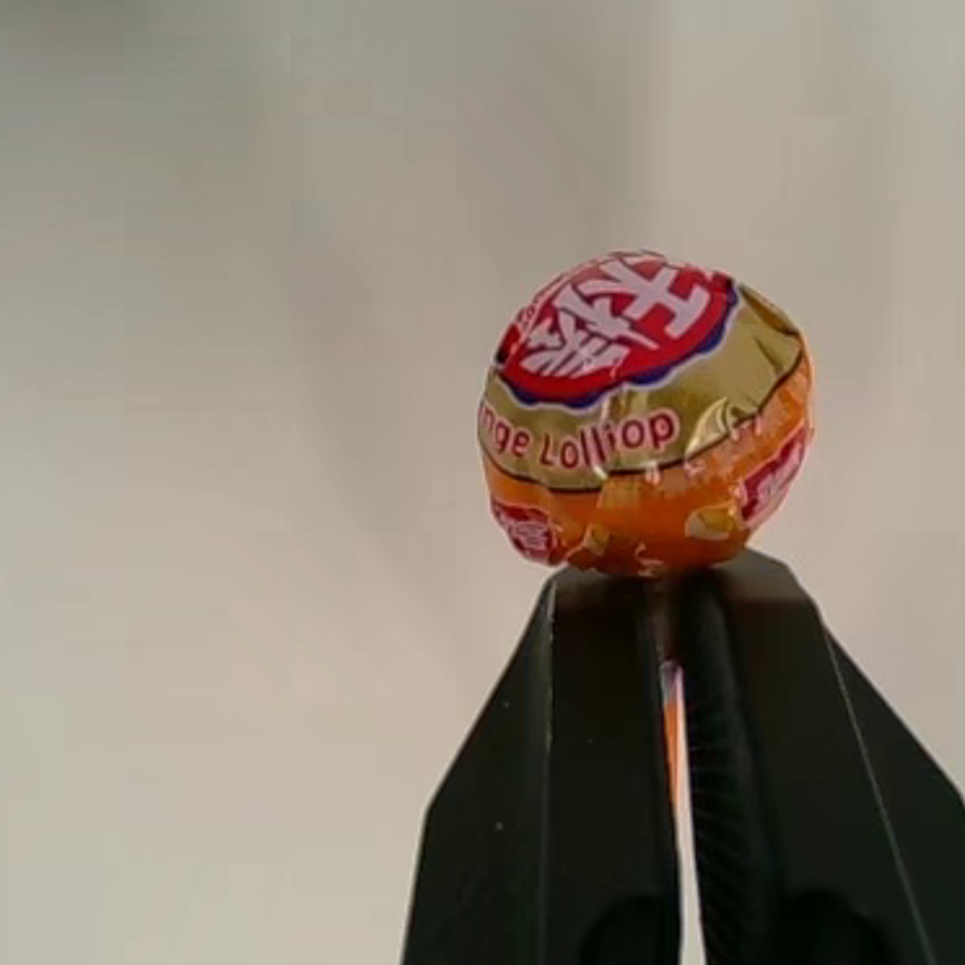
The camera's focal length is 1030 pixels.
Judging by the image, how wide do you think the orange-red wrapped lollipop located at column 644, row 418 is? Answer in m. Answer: ~0.027 m.
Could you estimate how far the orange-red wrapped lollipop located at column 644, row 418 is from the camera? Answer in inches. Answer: ~3.1 in.
